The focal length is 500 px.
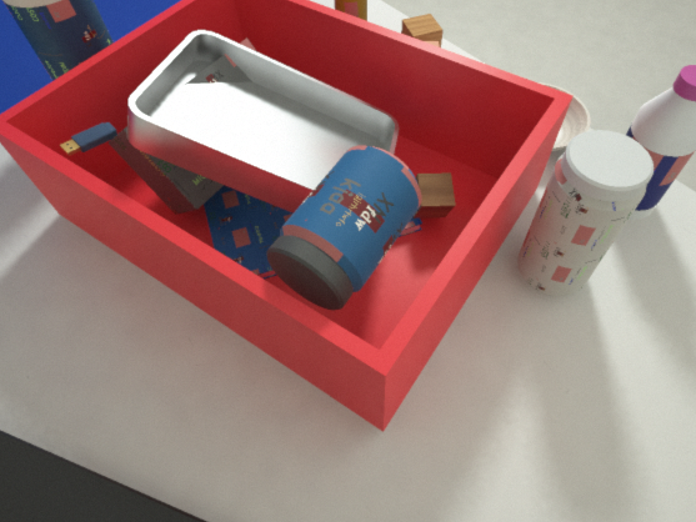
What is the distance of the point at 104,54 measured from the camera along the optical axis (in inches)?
19.06

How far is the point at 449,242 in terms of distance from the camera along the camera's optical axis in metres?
0.487

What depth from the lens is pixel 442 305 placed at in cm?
35.3

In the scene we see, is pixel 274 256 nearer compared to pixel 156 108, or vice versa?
pixel 274 256

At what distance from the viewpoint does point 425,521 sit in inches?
14.18

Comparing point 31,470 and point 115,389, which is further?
point 115,389

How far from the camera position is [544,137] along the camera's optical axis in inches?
15.63

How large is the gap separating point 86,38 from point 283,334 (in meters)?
0.390

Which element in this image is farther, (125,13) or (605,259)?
(125,13)

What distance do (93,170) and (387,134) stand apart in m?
0.306

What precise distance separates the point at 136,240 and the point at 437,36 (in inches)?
17.56

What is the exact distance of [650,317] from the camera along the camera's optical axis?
437 mm

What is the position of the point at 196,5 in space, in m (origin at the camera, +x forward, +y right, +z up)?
(0.537, -0.160, 0.271)

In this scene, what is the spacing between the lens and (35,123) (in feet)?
1.500

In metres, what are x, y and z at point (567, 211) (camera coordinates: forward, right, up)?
(0.365, 0.162, 0.036)

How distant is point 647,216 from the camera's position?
0.499 m

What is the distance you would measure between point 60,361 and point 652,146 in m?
0.543
